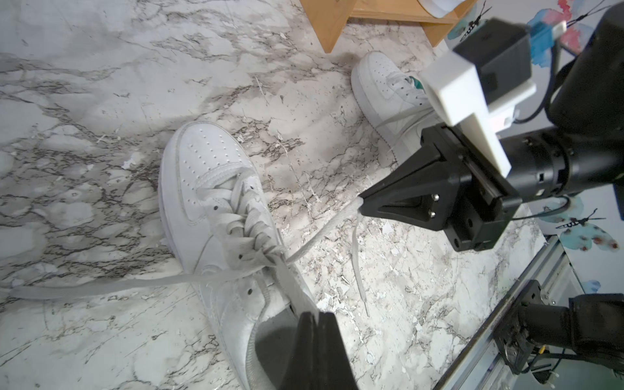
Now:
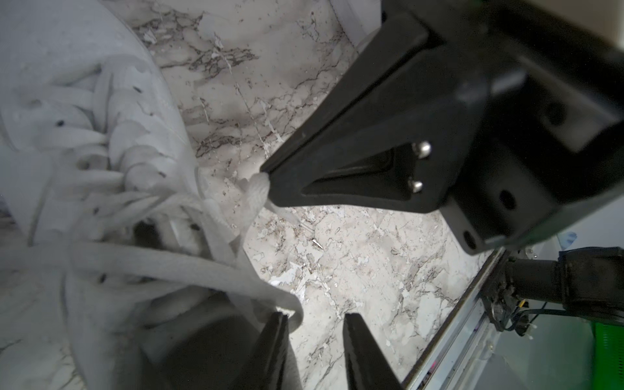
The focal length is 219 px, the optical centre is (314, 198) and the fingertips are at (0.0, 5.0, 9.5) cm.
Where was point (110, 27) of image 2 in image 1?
[234, 150]
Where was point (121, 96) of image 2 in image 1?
[249, 195]
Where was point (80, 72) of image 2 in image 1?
[225, 179]
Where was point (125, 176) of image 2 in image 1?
[255, 240]
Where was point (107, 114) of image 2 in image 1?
[239, 203]
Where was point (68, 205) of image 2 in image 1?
[220, 251]
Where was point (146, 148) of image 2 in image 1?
[261, 222]
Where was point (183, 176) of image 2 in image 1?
[276, 236]
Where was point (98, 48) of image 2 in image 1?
[232, 164]
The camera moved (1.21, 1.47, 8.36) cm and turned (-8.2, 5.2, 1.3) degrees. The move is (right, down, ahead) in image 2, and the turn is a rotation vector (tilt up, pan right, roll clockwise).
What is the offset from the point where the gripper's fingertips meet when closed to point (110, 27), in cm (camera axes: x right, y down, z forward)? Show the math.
In image 1: (234, 150)
Lens distortion: small
With the camera's turn undone = (234, 150) rotated by (8.2, -5.2, -1.3) degrees = (205, 115)
Parallax in x = 205 − 110 = 95 px
Pixels from centre = 205 − 314 = -109 px
Depth = (focal length × move right − pixels from centre × move ahead) ÷ parallax = (219 × 1.21 − (-109) × 8.36) ÷ 95 = (264.99 − (-911.24)) ÷ 95 = 1176.23 ÷ 95 = 12.4 cm
Right of the camera ≈ -11.6 cm
Down from the camera ≈ -9.1 cm
From the fingertips = (right, down, depth) − fingertips = (-11.6, -9.1, 12.4) − (0.0, 5.0, 9.5) = (-11.6, -14.1, 2.9) cm
Between the fingers? no
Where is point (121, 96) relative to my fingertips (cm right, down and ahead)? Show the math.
In image 1: (249, 195)
Lens distortion: small
With the camera's turn undone = (249, 195) rotated by (8.2, -5.2, -1.3) degrees = (225, 165)
Parallax in x = 225 − 121 = 104 px
Pixels from centre = 225 − 314 = -89 px
Depth = (focal length × move right − pixels from centre × move ahead) ÷ parallax = (219 × 1.21 − (-89) × 8.36) ÷ 104 = (264.99 − (-744.04)) ÷ 104 = 1009.03 ÷ 104 = 9.7 cm
Right of the camera ≈ -8.6 cm
Down from the camera ≈ -4.3 cm
From the fingertips = (right, down, depth) − fingertips = (-8.6, -4.3, 9.7) − (0.0, 5.0, 9.5) = (-8.6, -9.3, 0.2) cm
Between the fingers? no
